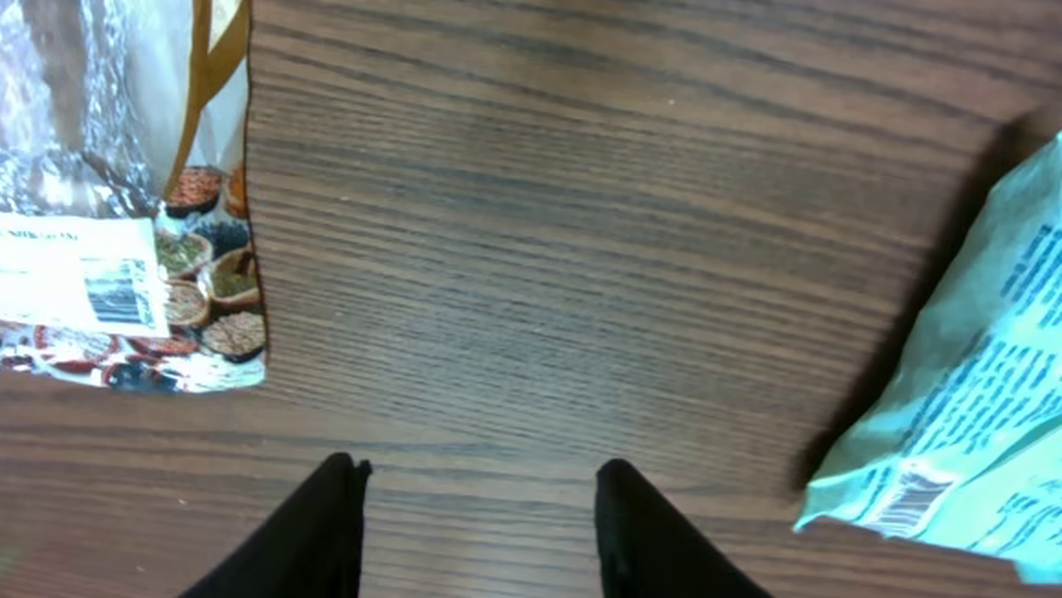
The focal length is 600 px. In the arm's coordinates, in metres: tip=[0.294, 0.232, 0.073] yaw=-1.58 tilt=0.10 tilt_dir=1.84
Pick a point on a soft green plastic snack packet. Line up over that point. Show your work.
Soft green plastic snack packet: at (954, 472)
Spot straight below the gripper: (524, 268)
Offset right in the image ≈ 0.113 m
Offset up in the image ≈ -0.041 m
Image right, in the arm's axes = (cos(yaw), sin(yaw)) = (cos(-1.58), sin(-1.58)) = (-0.009, -1.000)
Image up, in the arm's axes = (-sin(yaw), cos(yaw)) = (1.000, -0.009)
Move = offset right * image right + offset up * image up = 0.113 * (-0.009, -1.000) + (-0.041) * (1.000, -0.009) = (-0.042, -0.113) m
Target = tip + move = (0.294, 0.232) + (-0.042, -0.113) = (0.252, 0.119) m
Distance to move = sqrt((-0.042)^2 + (-0.113)^2) = 0.121 m
Lined up before moving (within 0.02 m)? 0.121 >= 0.02, so no
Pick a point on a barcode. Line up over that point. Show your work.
Barcode: at (116, 277)
Spot straight below the gripper: (524, 268)
Offset right in the image ≈ -0.105 m
Offset up in the image ≈ 0.003 m
Image right, in the arm's axes = (cos(yaw), sin(yaw)) = (cos(-1.58), sin(-1.58)) = (-0.009, -1.000)
Image up, in the arm's axes = (-sin(yaw), cos(yaw)) = (1.000, -0.009)
Move = offset right * image right + offset up * image up = -0.105 * (-0.009, -1.000) + 0.003 * (1.000, -0.009) = (0.004, 0.105) m
Target = tip + move = (0.294, 0.232) + (0.004, 0.105) = (0.298, 0.337) m
Distance to move = sqrt(0.004^2 + 0.105^2) = 0.105 m
Lined up before moving (within 0.02 m)? 0.105 >= 0.02, so no
